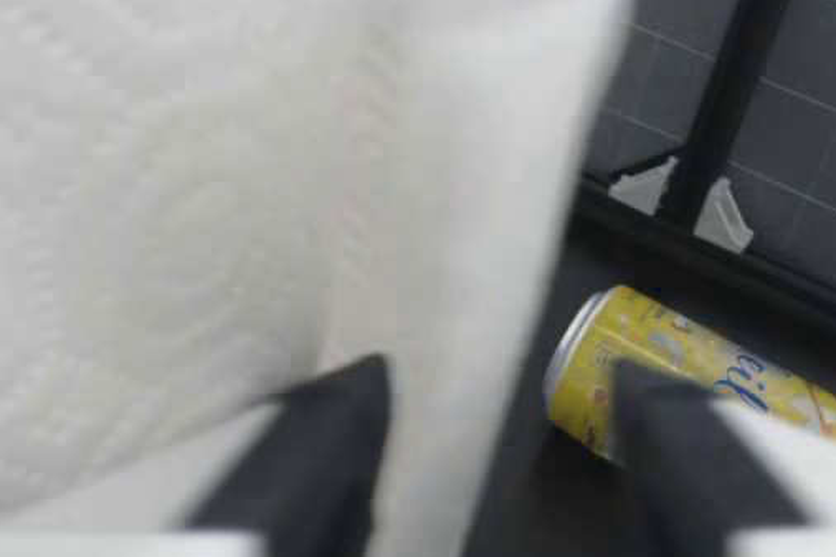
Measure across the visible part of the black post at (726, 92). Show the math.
Actual span ≈ 2.3 cm
Edges: (707, 85), (748, 101)
Span in pixels = sqrt((748 - 707)^2 + (101 - 85)^2) = 44 px
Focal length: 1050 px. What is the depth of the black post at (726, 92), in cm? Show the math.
Depth = focal length * actual span / span in pixels = 1050 * 2.3 / 44 = 54.9 cm
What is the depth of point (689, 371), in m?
0.41
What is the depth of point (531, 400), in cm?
45.9
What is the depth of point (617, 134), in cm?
57.4
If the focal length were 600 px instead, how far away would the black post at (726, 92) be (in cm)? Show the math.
Depth = focal length * actual span / span in pixels = 600 * 2.3 / 44 = 31.4 cm
